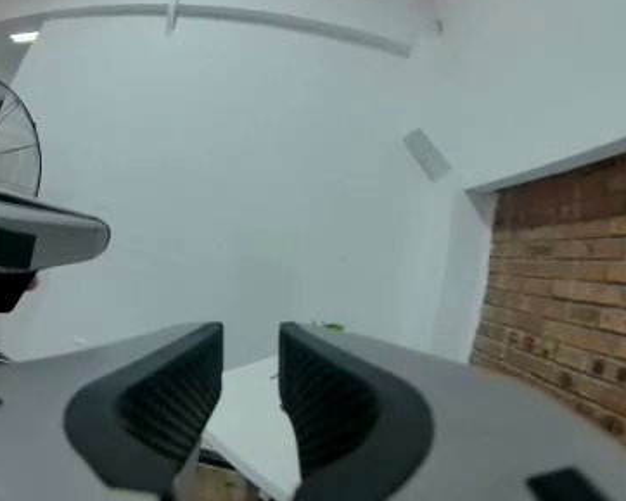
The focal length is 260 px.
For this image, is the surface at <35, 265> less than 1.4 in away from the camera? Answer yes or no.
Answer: No.
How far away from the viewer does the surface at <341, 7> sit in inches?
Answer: About 39.0 in.
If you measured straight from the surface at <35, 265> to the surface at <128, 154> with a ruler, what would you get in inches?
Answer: About 43.6 in.
